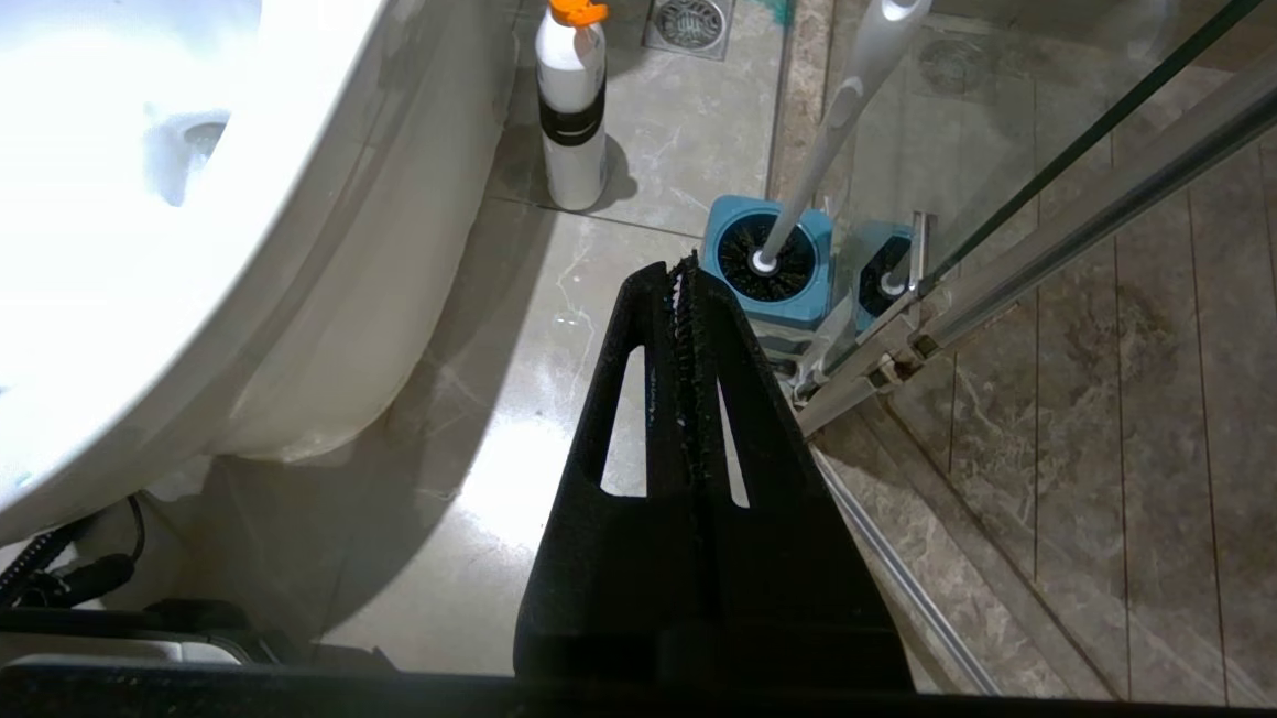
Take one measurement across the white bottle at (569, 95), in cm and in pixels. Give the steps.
Real size ≈ 5.5 cm
Opposite edges: (538, 95), (603, 95)
Apparent size = 603 − 538 = 65 px
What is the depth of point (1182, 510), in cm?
66.1
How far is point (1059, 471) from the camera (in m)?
0.663
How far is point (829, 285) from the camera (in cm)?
55.2
